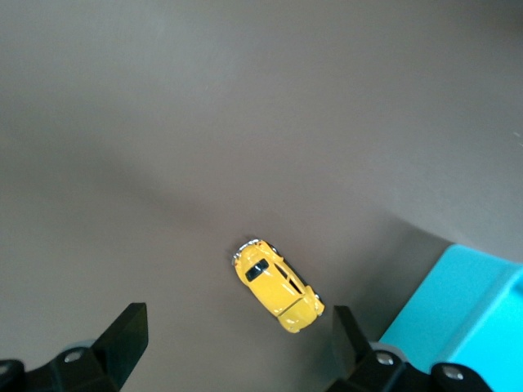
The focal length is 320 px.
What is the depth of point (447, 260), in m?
0.303
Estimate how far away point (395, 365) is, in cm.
10.0
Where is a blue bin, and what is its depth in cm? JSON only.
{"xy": [470, 310], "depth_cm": 23.6}
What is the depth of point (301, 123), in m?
0.320
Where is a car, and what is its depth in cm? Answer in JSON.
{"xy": [278, 287], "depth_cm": 30.8}
